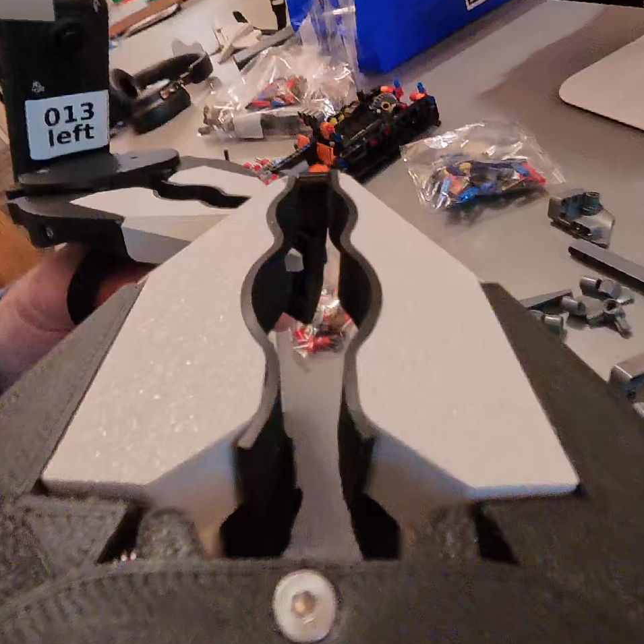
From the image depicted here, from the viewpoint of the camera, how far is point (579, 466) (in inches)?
2.77

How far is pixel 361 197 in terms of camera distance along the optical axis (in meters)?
0.116

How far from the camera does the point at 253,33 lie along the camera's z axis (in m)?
0.887

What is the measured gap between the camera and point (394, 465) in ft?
0.241

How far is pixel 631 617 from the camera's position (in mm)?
59

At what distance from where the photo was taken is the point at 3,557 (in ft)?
0.200

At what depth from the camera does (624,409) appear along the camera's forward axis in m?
0.077

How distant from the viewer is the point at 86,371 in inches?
3.11

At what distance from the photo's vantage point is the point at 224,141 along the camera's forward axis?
0.600m
